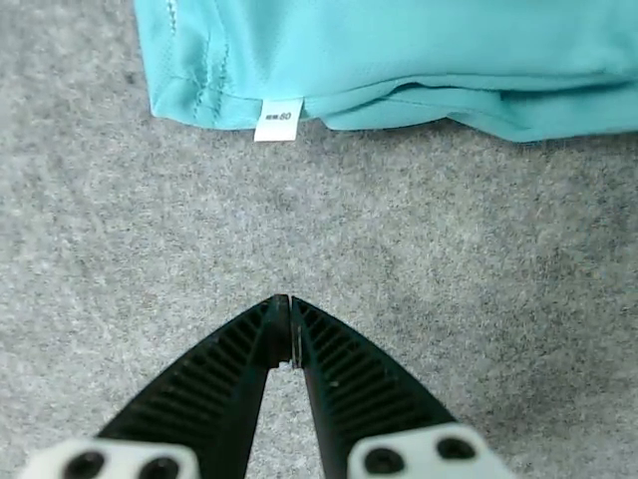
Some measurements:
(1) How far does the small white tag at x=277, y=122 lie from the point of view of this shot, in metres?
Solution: 0.152
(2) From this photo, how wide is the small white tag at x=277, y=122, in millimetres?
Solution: 14
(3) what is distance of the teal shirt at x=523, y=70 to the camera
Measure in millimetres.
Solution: 152
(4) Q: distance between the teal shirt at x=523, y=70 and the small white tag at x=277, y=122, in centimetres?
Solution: 8.4
